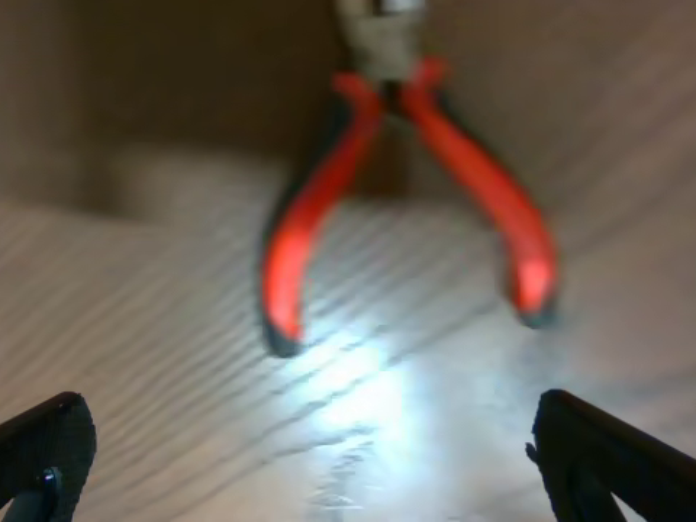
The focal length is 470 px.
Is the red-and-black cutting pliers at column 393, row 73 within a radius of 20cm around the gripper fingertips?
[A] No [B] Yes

B

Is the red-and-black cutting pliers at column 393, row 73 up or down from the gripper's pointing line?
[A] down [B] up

B

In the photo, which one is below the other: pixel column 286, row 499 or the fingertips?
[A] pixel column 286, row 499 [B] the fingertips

A

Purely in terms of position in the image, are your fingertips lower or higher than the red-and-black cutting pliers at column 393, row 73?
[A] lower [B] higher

A

